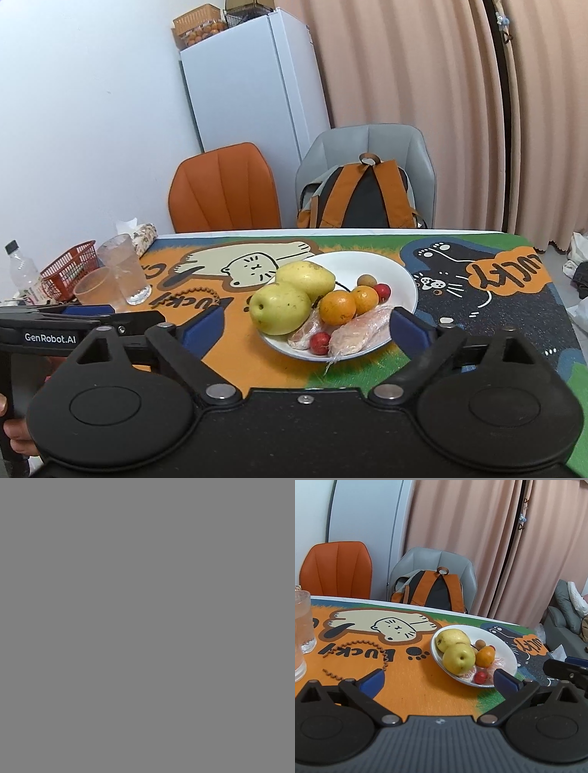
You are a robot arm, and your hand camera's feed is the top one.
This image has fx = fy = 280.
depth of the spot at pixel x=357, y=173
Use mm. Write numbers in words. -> Eight hundred forty-one millimetres.
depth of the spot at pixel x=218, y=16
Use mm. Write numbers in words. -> One thousand eight millimetres.
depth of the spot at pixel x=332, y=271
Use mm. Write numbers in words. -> Four hundred twenty-seven millimetres.
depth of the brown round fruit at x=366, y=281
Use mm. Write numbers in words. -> Three hundred seventy-eight millimetres.
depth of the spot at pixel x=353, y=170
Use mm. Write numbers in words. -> Eight hundred fifty-one millimetres.
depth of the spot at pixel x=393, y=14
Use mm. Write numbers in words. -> One thousand seventy-one millimetres.
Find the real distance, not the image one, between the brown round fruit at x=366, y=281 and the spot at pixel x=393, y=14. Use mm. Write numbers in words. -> One thousand four hundred sixty-eight millimetres.
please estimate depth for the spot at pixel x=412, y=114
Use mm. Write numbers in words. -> One thousand three hundred thirteen millimetres.
